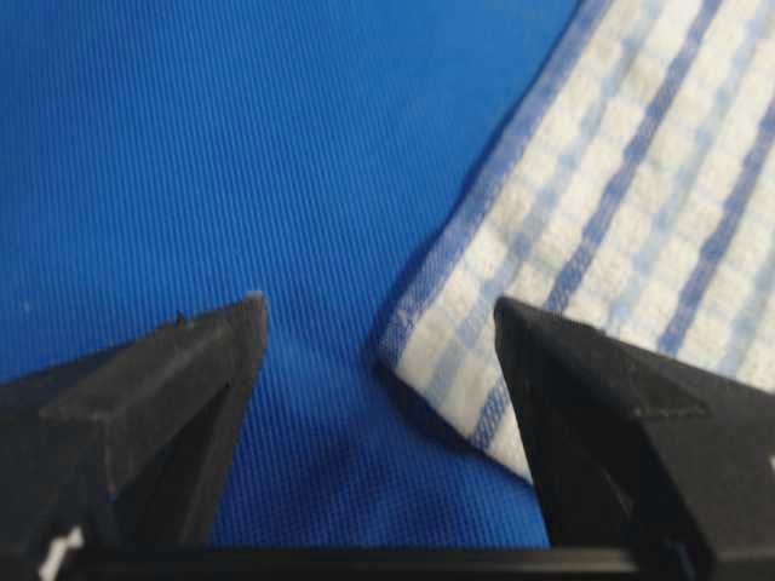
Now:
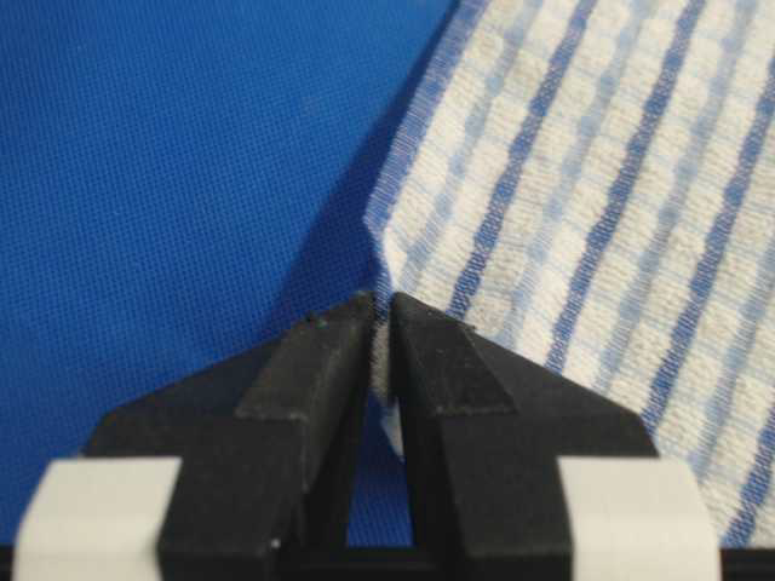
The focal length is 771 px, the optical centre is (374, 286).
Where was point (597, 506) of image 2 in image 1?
moved
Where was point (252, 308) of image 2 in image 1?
[352, 304]
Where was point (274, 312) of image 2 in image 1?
[374, 311]
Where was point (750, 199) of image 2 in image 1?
out of view
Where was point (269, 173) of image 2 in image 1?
[377, 170]
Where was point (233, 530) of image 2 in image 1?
on the gripper
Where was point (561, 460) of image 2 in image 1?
moved
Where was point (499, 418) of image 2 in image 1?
on the gripper
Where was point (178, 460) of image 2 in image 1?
moved
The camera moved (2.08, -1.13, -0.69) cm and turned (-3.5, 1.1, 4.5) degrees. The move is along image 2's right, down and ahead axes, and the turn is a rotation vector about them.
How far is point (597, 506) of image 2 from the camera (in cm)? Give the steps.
Same point in image 1: it moved, so can't triangulate
Estimated depth ≈ 8.8 cm
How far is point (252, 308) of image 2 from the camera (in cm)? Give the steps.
Same point in image 1: (352, 304)
Lens distortion: small
With the camera's turn undone = (352, 304) rotated by (3.5, -1.1, -4.5) degrees = (337, 259)
Disparity in x = 337 - 252 = 85 px
Pixels from centre = 337 - 374 = -37 px
Depth = (focal length * move right - pixels from centre * move ahead) / disparity = (771 * 2.08 - (-37) * (-0.69)) / 85 = (1603.68 - 25.53) / 85 = 1578.15 / 85 = 18.6 cm
